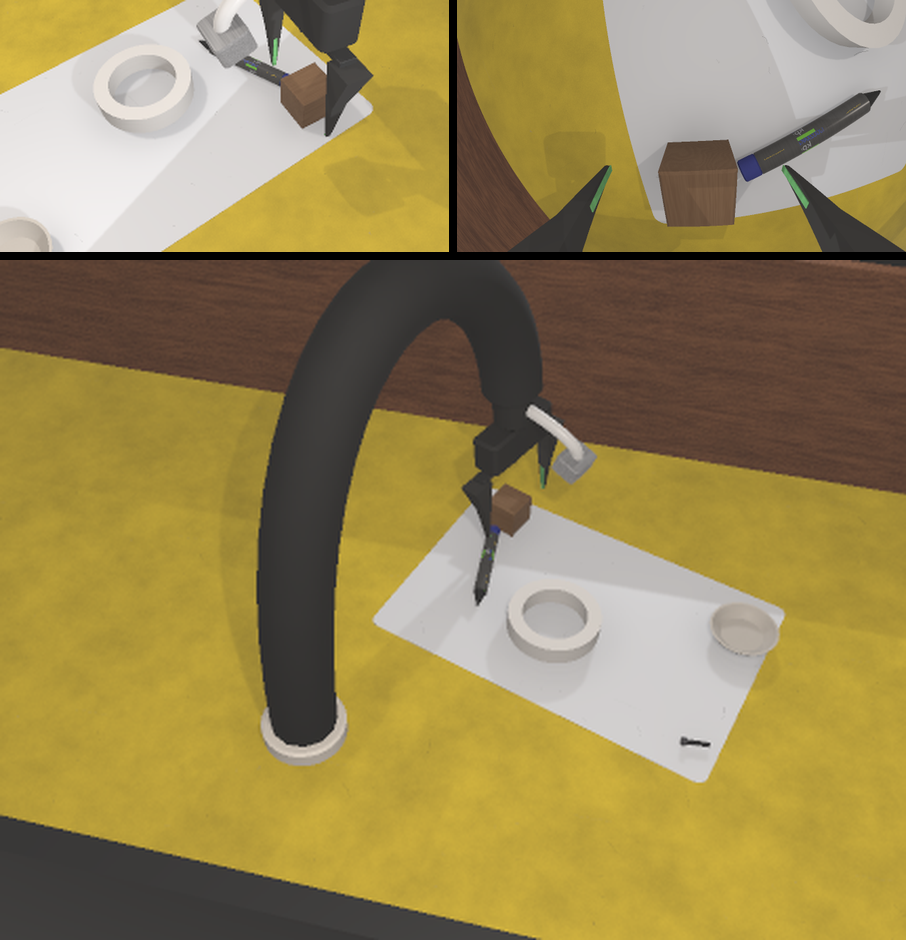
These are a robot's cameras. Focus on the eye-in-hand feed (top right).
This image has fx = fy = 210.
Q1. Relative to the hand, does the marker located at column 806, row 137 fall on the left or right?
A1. Right, as far as I can tell.

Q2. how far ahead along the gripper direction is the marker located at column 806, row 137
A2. Estimated 0.6 centimeters.

